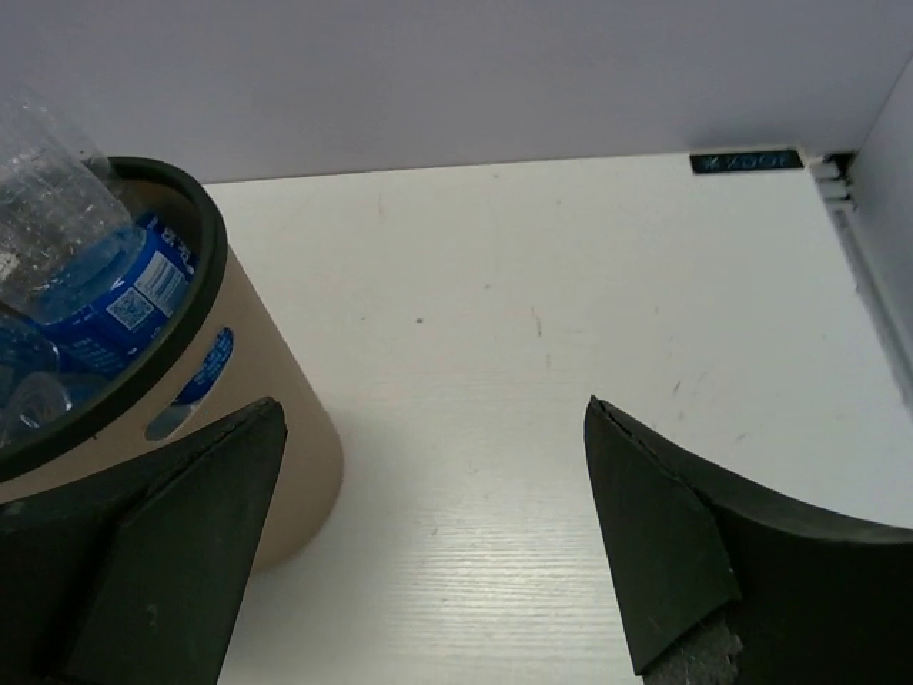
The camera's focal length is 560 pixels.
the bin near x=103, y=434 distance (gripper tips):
154 mm.
